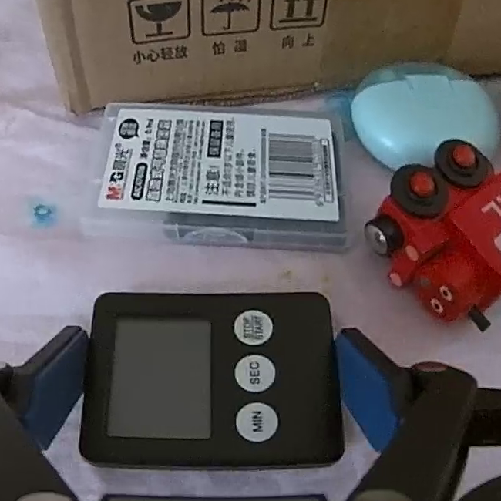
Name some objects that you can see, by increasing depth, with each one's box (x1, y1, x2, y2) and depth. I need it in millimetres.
clear plastic case: [81, 103, 355, 251]; 185 mm
light blue oval case: [351, 62, 500, 170]; 191 mm

